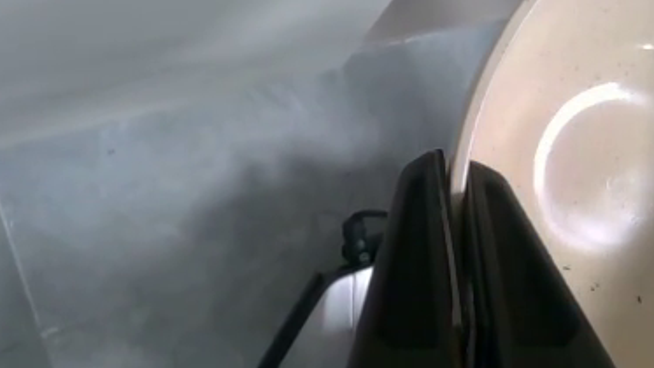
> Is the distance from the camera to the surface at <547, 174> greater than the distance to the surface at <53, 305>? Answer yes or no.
no
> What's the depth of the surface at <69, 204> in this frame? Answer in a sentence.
That's 29.5 inches.
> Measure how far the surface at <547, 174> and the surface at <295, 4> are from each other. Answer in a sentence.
I'd say 12.1 inches.
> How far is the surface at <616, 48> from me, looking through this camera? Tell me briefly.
Looks like 6.5 inches.
